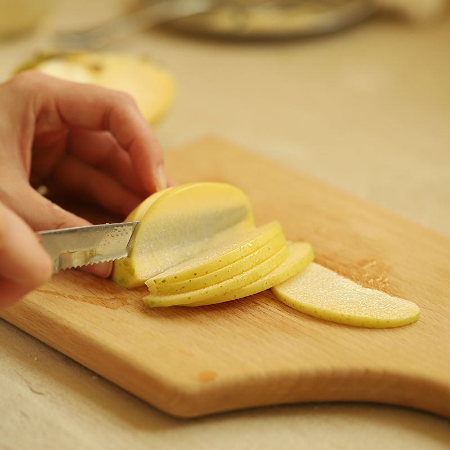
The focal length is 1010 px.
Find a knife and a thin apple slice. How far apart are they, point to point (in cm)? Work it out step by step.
Knife: at (88, 244), depth ≈ 37.2 cm
Thin apple slice: at (344, 300), depth ≈ 38.1 cm
Difference across the image ≈ 9.7 cm
Depth difference = 38.1 - 37.2 = 0.9 cm
Total distance = √(difference across the image² + depth difference²) = √(9.7² + 0.9²) = 9.7 cm
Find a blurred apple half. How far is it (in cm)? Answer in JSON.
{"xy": [114, 77], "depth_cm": 54.0}
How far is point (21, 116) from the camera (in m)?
0.413
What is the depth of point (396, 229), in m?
0.439
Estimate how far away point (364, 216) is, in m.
0.450
